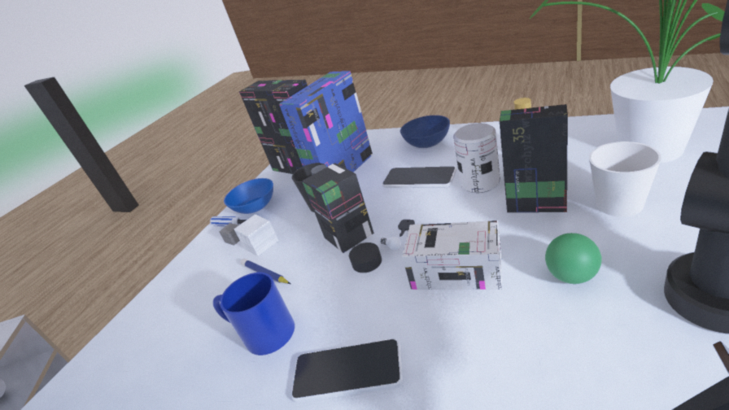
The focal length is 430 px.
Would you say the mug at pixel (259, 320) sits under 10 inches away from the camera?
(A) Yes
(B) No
B
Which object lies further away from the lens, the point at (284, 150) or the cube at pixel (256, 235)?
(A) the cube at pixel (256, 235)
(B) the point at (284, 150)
B
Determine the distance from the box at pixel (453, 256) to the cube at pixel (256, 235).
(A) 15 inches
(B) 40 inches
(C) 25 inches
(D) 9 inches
A
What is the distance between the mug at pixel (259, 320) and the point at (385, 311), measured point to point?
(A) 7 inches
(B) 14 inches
A
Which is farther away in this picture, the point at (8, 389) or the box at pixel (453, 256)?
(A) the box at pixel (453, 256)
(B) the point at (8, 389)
B
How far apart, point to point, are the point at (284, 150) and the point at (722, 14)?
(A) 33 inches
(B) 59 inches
A
